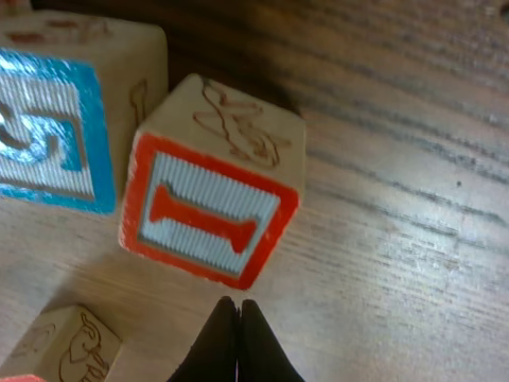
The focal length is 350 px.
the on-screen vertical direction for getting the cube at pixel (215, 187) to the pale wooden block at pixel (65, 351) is down
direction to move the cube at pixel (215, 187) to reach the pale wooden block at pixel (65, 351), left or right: left
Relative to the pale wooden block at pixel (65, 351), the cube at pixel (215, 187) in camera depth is closer.
